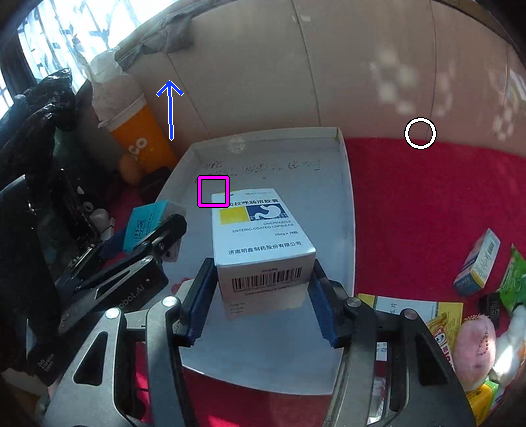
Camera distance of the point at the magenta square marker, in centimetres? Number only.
30.4
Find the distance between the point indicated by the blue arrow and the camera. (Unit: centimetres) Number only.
26.0
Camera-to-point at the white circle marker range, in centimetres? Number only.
24.3
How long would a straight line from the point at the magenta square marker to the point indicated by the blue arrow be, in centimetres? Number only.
20.6
